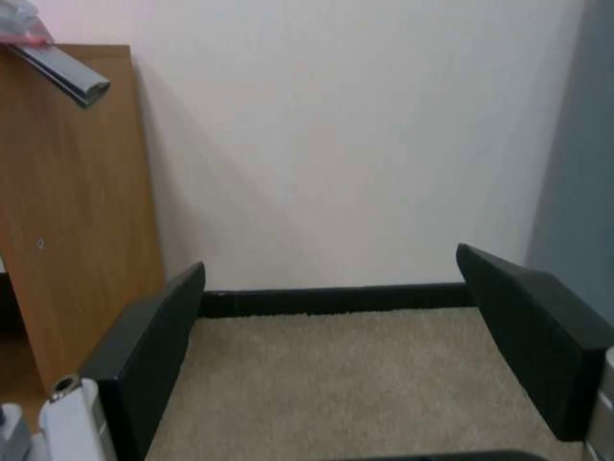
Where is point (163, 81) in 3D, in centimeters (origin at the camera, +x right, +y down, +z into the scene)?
(-26.4, -20.1, 56.7)

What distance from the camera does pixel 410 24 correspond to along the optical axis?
0.557 meters

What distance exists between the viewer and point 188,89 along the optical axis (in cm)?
57.4

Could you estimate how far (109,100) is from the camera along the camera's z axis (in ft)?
1.571

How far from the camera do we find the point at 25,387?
0.470 metres

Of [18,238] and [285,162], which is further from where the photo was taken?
[285,162]

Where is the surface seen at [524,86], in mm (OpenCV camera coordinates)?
(416, -205, 599)

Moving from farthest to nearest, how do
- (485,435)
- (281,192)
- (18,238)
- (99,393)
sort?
(281,192)
(485,435)
(18,238)
(99,393)

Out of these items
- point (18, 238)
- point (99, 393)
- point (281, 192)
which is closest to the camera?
point (99, 393)

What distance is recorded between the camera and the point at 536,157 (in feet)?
2.113

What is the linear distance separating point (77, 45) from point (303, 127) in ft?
1.167

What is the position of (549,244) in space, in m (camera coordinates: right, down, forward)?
(0.500, 0.025, 0.641)

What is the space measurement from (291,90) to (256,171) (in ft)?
0.447

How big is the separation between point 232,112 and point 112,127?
0.655 ft

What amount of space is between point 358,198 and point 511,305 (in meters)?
0.566

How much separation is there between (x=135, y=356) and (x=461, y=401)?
2.011 ft

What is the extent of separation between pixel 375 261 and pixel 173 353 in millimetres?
633

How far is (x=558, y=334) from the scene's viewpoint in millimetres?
76

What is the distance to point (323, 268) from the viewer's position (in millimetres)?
701

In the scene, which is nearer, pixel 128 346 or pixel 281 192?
pixel 128 346

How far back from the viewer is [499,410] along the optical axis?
1.793ft

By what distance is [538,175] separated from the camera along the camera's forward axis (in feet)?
2.153

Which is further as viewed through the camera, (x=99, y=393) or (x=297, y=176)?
(x=297, y=176)
